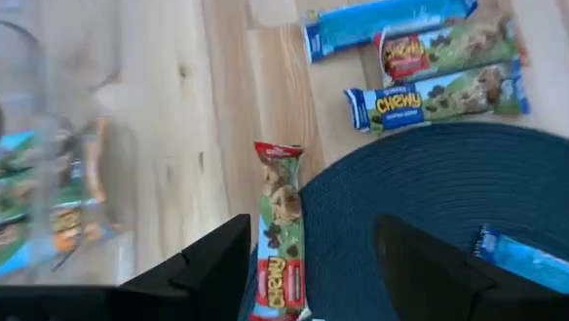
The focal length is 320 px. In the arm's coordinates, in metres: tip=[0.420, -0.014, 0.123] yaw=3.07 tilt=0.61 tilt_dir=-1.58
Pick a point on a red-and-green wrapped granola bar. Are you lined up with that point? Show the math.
Red-and-green wrapped granola bar: pixel (283, 234)
Going straight down, the gripper lands at: (308, 245)
Error right in the picture ~ -0.018 m
Error up in the picture ~ 0.007 m
Picture right, in the arm's axes = (cos(yaw), sin(yaw)) = (cos(3.07), sin(3.07)) = (-0.997, 0.072)
Picture up, in the arm's axes = (-sin(yaw), cos(yaw)) = (-0.072, -0.997)
Move = error right * picture right + error up * picture up = -0.018 * (-0.997, 0.072) + 0.007 * (-0.072, -0.997) = (0.017, -0.008) m
Goal = tip + move = (0.420, -0.014) + (0.017, -0.008) = (0.437, -0.022) m
Distance to move = sqrt(0.017**2 + (-0.008)**2) = 0.019 m
Lined up (within 0.02 m)? 0.019 < 0.02, so yes
